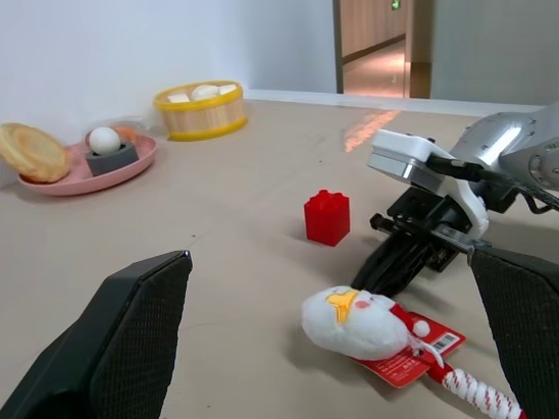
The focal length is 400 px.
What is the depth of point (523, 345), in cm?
7.6
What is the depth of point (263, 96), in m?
0.893
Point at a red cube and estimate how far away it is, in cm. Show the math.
Position in the image: (325, 216)
Edges: (326, 190), (326, 245)
Span in the image = 245 − 190 = 55 px
True span ≈ 5.1 cm
Distance = focal length × true span / span in the image = 400 × 5.1 / 55 = 37.1 cm
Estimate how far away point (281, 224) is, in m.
0.412
